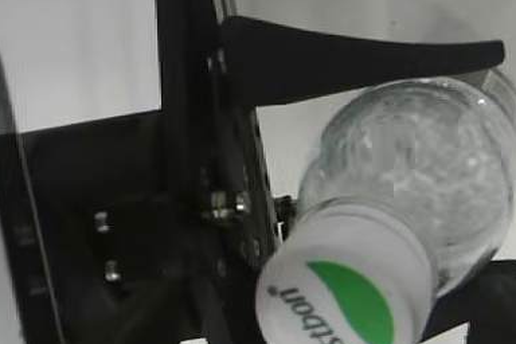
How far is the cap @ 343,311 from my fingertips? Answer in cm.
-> 0.7 centimetres
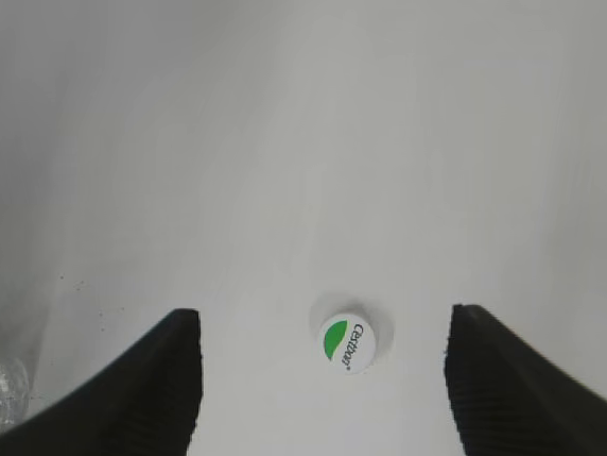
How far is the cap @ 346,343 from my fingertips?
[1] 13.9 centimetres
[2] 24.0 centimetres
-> 1
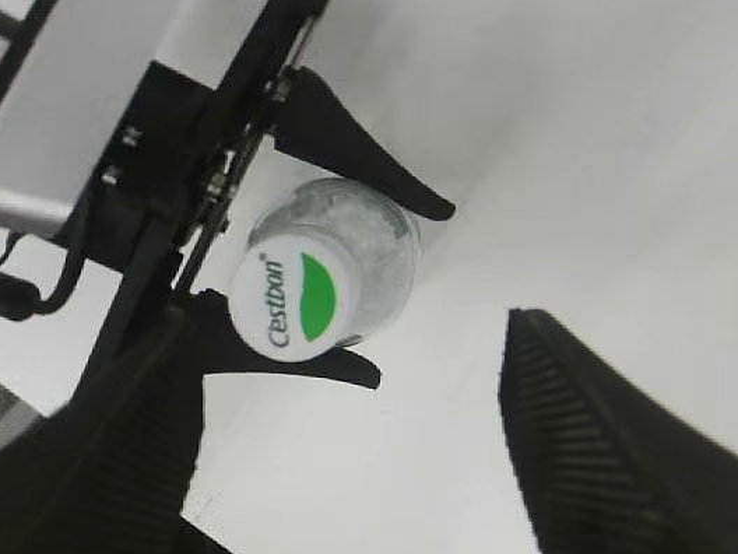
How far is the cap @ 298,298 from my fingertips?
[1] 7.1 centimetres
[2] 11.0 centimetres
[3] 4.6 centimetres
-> 3
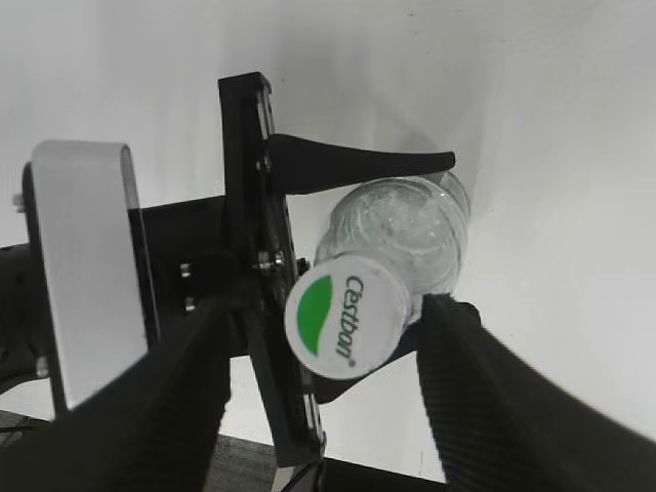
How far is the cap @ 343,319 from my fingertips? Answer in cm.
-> 1.5 centimetres
